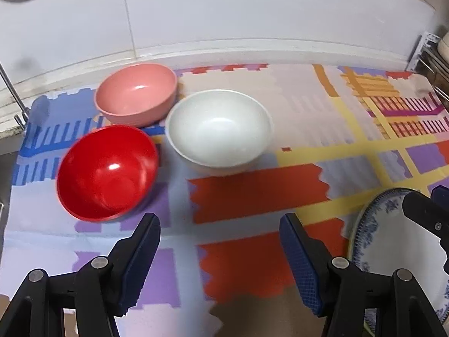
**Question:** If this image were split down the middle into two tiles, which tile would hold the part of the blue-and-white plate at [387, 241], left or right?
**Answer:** right

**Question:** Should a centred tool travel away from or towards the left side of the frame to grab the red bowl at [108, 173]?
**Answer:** towards

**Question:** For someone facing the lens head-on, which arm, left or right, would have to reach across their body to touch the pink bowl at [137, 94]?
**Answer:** left

